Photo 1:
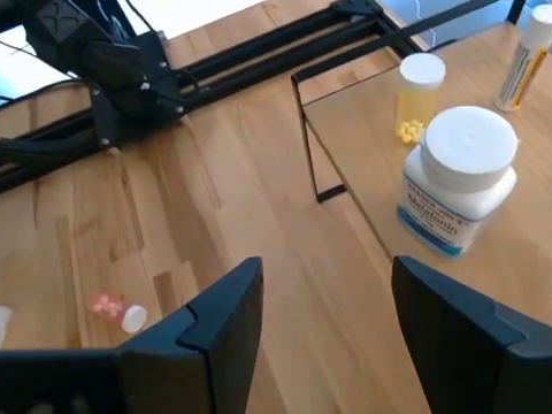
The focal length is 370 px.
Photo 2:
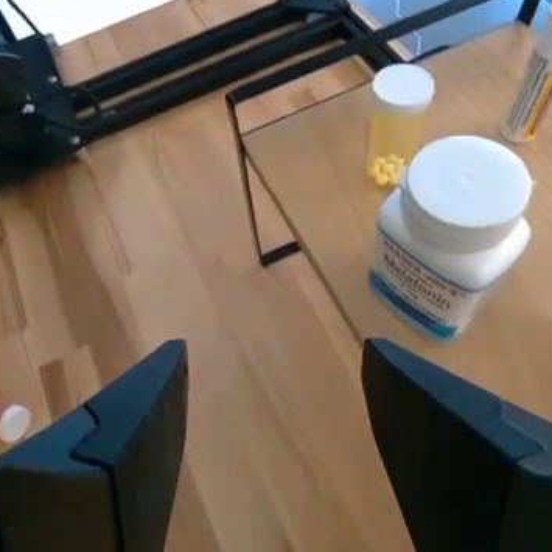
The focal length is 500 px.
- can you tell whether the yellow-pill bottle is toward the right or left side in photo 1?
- Right.
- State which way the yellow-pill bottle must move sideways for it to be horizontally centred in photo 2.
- Left.
